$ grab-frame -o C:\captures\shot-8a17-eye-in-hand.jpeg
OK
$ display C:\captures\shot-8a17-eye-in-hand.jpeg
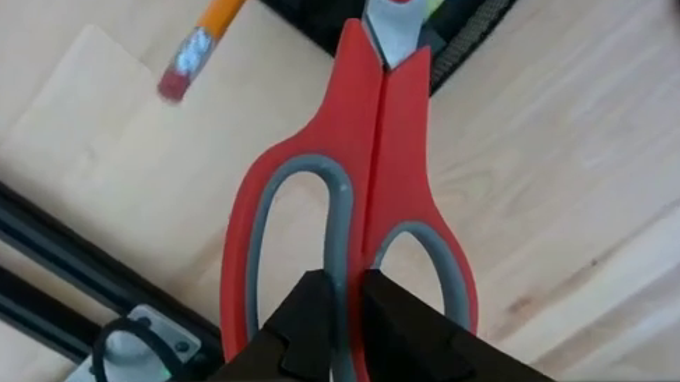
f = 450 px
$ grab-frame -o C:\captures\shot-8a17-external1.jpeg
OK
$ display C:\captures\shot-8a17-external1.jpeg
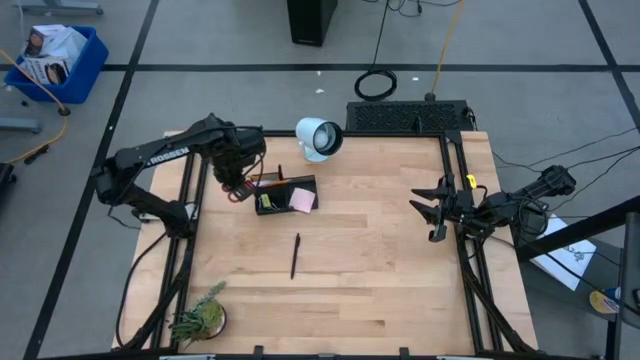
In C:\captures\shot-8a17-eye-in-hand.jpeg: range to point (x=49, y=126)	24.1 cm.
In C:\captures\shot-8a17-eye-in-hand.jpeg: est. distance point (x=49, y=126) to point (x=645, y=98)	33.8 cm.
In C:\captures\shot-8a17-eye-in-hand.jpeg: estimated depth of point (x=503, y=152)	27.7 cm.
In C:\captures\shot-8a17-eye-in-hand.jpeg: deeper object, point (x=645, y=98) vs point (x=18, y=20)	Point (x=645, y=98).
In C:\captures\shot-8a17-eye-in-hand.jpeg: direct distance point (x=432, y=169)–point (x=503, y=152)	4.3 cm.
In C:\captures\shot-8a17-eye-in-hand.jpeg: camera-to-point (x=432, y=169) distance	27.7 cm.
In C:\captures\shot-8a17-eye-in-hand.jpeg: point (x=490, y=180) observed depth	28.4 cm.
